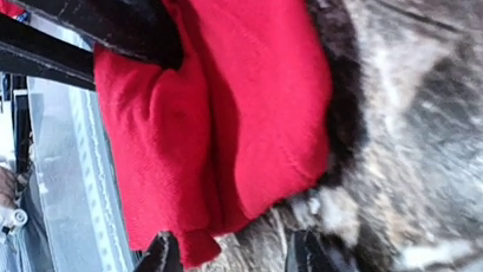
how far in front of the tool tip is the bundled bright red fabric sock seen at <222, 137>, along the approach Approx. 3.2 centimetres.
